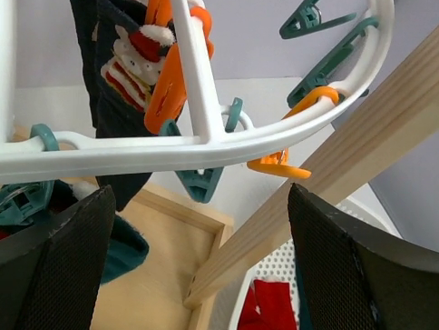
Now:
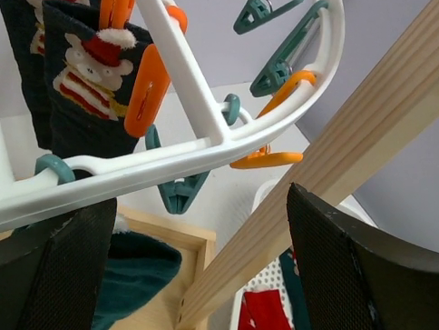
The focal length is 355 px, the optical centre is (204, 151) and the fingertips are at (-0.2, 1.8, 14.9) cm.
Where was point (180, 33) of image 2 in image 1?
[201, 35]
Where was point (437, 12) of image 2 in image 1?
out of view
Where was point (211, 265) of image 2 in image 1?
[223, 247]
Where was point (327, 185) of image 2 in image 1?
[328, 181]
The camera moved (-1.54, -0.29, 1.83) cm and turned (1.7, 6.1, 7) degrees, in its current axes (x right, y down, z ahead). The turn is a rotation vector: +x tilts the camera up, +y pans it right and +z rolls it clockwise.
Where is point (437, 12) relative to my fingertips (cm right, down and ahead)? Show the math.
Match in image 1: out of view, so can't triangulate
Estimated depth ≈ 16.0 cm
Right of the camera = (x - centre x) · depth / focal length = (437 - 204) · 16.0 / 355 = 10.5 cm
Down from the camera = (y - centre y) · depth / focal length = (12 - 151) · 16.0 / 355 = -6.3 cm
From the fingertips = (right, down, depth) - fingertips = (10.5, -6.3, 16.0) - (-0.2, 1.8, 14.9) = (10.7, -8.1, 1.1) cm
Is that point where the fingertips would close? no
